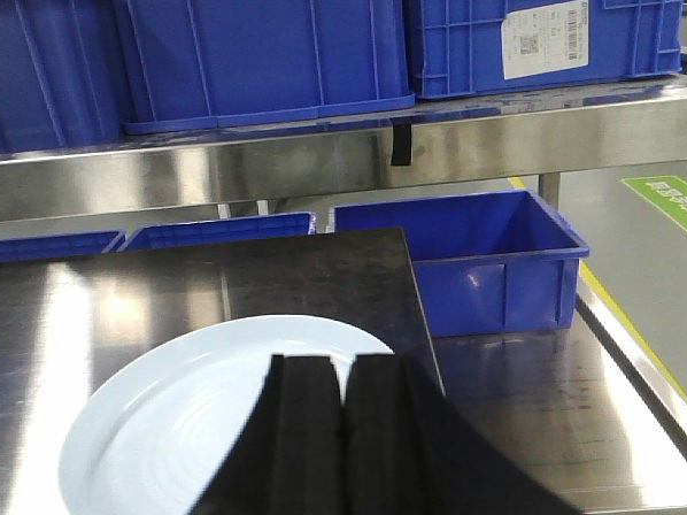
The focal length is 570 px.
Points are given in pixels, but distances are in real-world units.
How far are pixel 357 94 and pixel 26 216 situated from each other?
1.272 ft

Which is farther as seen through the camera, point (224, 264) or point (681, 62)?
point (681, 62)

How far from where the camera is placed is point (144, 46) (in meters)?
0.668

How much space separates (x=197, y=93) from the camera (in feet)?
2.260

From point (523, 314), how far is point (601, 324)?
0.138 m

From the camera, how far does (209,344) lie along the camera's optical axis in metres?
0.383

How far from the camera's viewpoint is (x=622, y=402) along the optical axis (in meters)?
0.921

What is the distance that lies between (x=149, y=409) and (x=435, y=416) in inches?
11.62

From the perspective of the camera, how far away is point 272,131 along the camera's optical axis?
0.576 metres

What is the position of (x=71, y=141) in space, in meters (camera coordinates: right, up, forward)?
(-0.295, 0.126, 0.613)

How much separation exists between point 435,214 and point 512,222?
16.0 centimetres

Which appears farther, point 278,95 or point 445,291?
point 445,291

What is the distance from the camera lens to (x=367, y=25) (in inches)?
25.83

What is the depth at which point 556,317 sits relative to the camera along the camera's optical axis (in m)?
1.090

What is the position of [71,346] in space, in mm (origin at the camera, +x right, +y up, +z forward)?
(-203, -67, 427)

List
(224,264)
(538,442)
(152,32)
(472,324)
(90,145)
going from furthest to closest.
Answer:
(472,324) → (538,442) → (152,32) → (90,145) → (224,264)

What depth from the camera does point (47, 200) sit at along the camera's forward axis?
1.834ft

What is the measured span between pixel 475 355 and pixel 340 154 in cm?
67.6

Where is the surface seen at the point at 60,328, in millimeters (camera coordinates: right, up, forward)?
(-225, -56, 454)

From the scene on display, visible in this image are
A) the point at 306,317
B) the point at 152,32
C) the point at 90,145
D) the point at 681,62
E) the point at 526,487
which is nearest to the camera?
the point at 526,487

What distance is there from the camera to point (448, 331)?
1100 millimetres

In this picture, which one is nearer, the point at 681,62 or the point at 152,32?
the point at 152,32

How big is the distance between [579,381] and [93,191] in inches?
32.45
